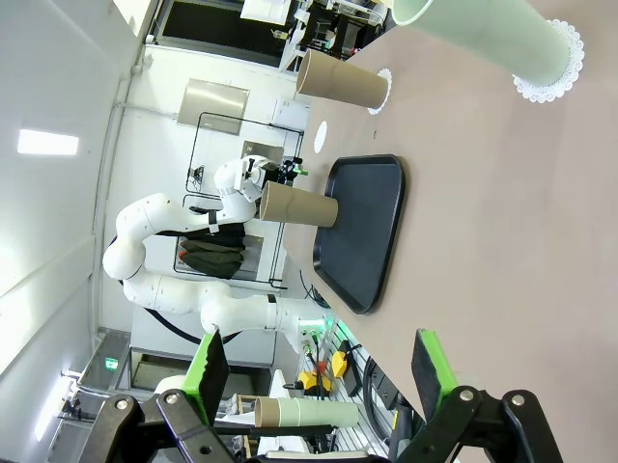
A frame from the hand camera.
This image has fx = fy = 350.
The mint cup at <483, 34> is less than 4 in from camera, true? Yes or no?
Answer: no
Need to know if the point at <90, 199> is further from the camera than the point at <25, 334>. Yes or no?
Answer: yes
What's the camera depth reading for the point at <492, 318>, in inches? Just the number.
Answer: 12
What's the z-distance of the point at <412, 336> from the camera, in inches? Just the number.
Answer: 17
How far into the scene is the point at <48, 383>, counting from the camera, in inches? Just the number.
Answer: 104
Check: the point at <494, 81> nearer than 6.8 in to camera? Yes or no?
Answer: no
